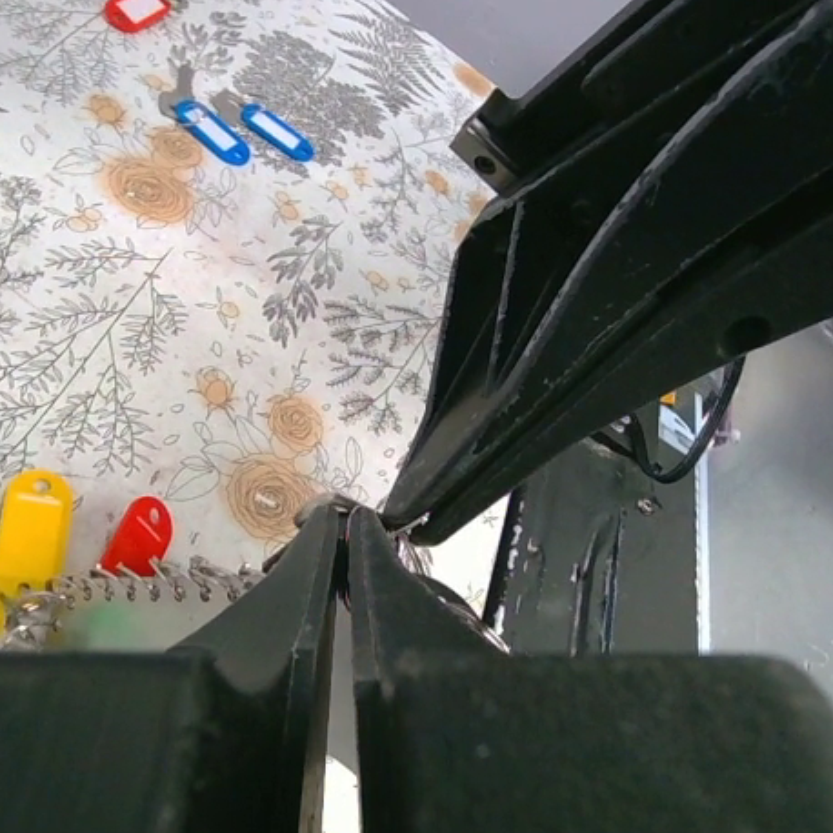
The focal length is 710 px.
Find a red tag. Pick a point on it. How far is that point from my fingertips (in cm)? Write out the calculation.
Where the fingertips would meet: at (339, 521), depth ≈ 14.9 cm
Red tag: at (144, 533), depth ≈ 24.4 cm
Forward = object depth - fingertip depth = 24.4 - 14.9 = 9.5 cm
Right of the fingertips ≈ -7.0 cm
Down from the fingertips ≈ 1.6 cm
Total distance = √(forward² + right² + down²) = √(9.5² + (-7.0)² + 1.6²) = 11.9 cm
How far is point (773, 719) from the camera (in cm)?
3.2
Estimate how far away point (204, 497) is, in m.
0.277
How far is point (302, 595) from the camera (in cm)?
9.6
